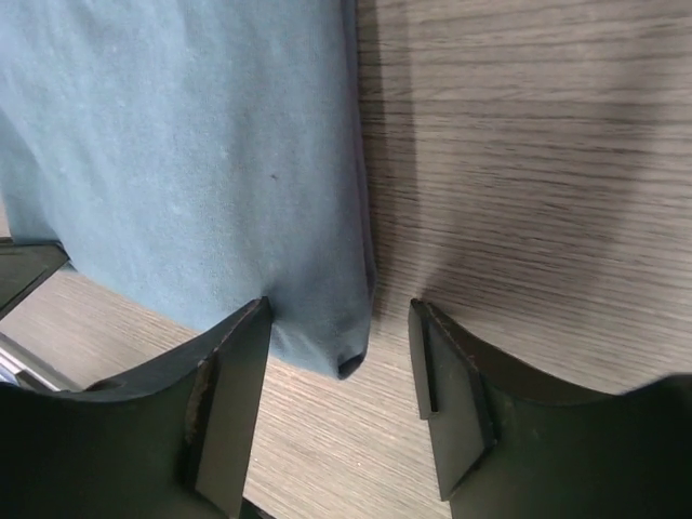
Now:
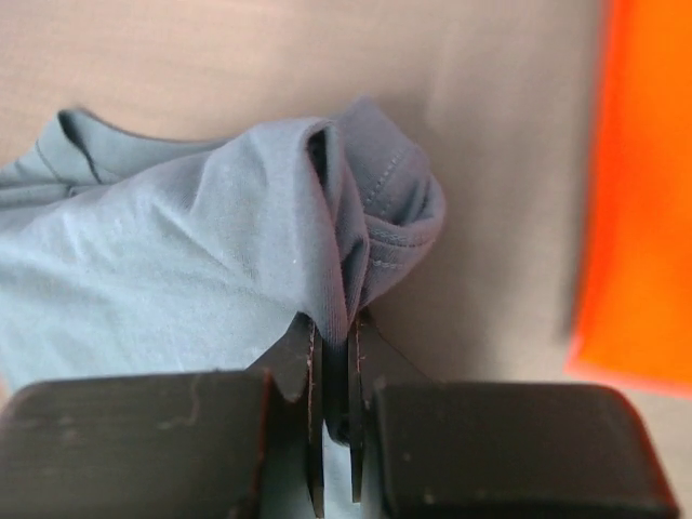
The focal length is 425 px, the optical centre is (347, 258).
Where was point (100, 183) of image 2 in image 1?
out of view
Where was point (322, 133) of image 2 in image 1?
moved
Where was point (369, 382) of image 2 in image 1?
on the gripper
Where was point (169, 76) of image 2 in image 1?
out of view
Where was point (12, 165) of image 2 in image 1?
out of view
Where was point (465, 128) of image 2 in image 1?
out of view
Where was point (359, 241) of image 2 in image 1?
moved
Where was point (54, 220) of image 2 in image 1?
out of view
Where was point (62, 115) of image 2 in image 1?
out of view
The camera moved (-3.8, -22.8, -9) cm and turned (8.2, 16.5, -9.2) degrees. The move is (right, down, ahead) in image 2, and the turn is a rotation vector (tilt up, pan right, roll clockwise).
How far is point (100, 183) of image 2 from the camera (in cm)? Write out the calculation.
Same point in image 1: out of view, so can't triangulate
Depth ≈ 21.6 cm
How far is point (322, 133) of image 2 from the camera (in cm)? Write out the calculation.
Same point in image 1: it moved, so can't triangulate
Depth ≈ 13.7 cm
